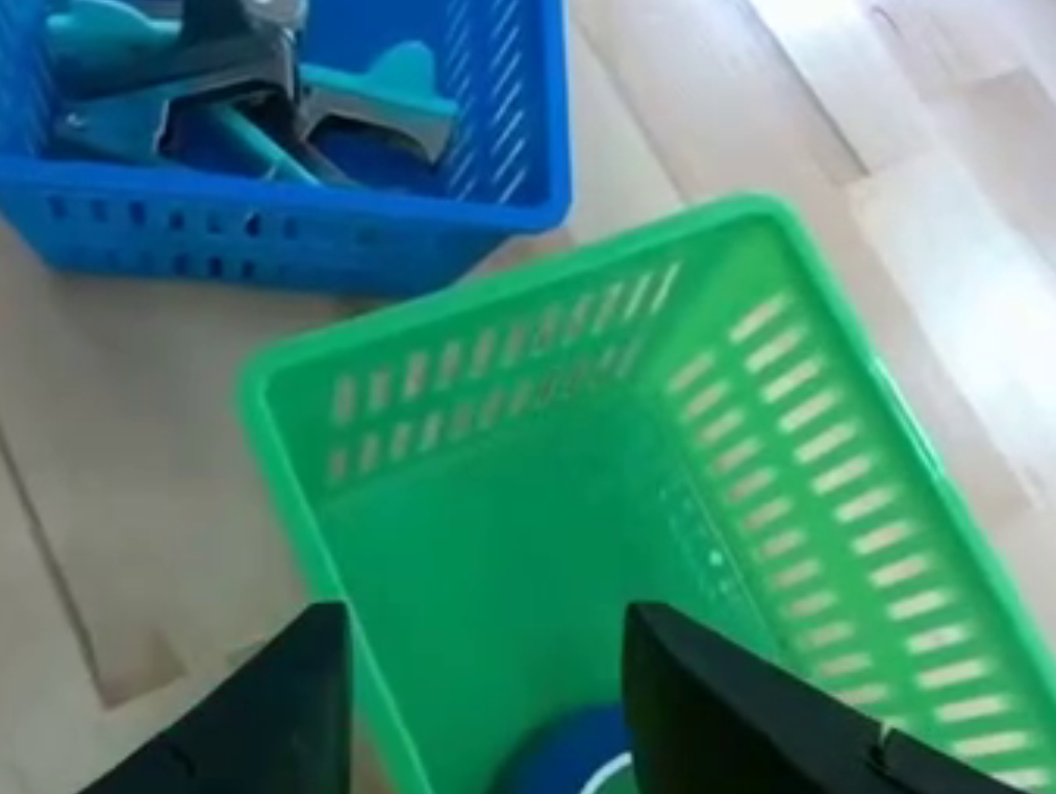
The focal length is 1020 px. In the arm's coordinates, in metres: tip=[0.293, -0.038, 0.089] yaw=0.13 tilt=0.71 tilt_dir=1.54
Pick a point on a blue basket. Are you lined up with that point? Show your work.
Blue basket: at (257, 232)
Where the gripper would land, going straight down: (397, 745)
Error right in the image ≈ -0.032 m
Error up in the image ≈ 0.093 m
Image right, in the arm's axes = (cos(yaw), sin(yaw)) = (cos(0.13), sin(0.13)) = (0.992, 0.130)
Image up, in the arm's axes = (-sin(yaw), cos(yaw)) = (-0.130, 0.992)
Move = error right × image right + error up × image up = -0.032 × (0.992, 0.130) + 0.093 × (-0.130, 0.992) = (-0.044, 0.088) m
Goal = tip + move = (0.293, -0.038) + (-0.044, 0.088) = (0.249, 0.050) m
Distance to move = √((-0.044)² + 0.088²) = 0.098 m
Lined up (within 0.02 m)? 0.098 ≥ 0.02, so no
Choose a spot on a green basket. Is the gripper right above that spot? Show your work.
Green basket: at (795, 461)
Where the gripper would land, going straight down: (397, 745)
Error right in the image ≈ 0.079 m
Error up in the image ≈ 0.055 m
Image right, in the arm's axes = (cos(yaw), sin(yaw)) = (cos(0.13), sin(0.13)) = (0.992, 0.130)
Image up, in the arm's axes = (-sin(yaw), cos(yaw)) = (-0.130, 0.992)
Move = error right × image right + error up × image up = 0.079 × (0.992, 0.130) + 0.055 × (-0.130, 0.992) = (0.071, 0.065) m
Goal = tip + move = (0.293, -0.038) + (0.071, 0.065) = (0.364, 0.027) m
Distance to move = √(0.071² + 0.065²) = 0.096 m
Lined up (within 0.02 m)? 0.096 ≥ 0.02, so no
